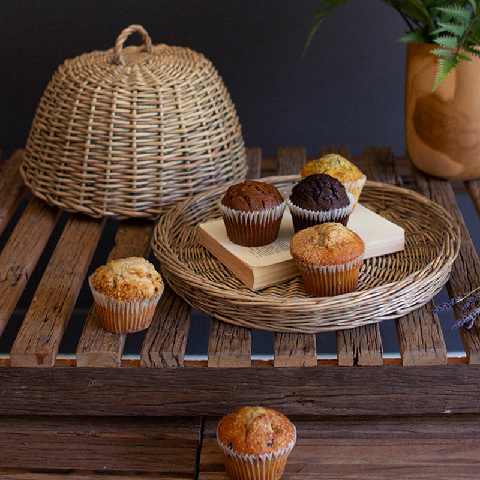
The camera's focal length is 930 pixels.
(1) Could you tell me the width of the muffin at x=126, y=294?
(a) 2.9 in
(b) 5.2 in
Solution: a
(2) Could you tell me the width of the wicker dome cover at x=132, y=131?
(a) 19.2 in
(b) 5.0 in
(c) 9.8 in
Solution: c
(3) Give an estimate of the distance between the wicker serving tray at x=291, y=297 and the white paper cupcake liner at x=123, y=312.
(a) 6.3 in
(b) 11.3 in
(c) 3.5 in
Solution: a
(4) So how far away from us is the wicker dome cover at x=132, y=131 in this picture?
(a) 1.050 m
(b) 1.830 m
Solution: a
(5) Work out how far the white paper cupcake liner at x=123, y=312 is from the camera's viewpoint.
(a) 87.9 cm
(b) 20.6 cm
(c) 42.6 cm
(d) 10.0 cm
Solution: a
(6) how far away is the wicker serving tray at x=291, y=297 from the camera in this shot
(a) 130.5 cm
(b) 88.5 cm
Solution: b
